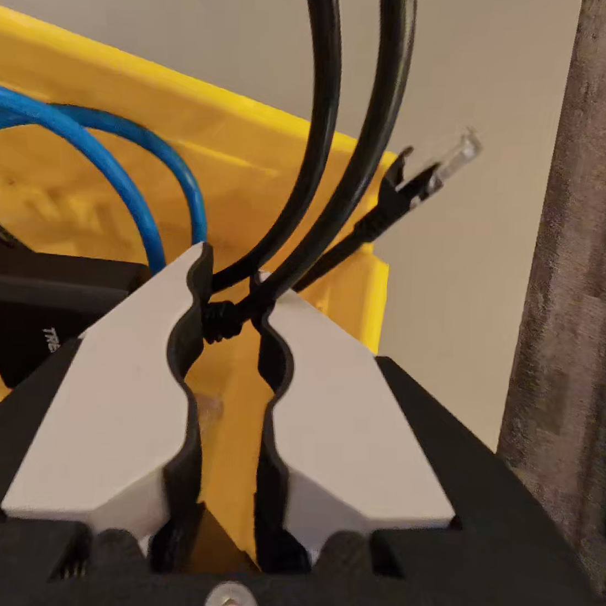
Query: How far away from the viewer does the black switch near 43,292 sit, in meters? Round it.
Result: 0.11 meters.
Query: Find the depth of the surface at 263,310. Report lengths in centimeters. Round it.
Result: 12 centimeters.
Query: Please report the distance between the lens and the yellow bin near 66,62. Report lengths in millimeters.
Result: 115 millimeters.
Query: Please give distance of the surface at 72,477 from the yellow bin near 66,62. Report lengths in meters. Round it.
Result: 0.11 meters.
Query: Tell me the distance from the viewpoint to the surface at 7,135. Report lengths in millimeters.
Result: 146 millimeters.
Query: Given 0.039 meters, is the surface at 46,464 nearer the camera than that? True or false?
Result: False.
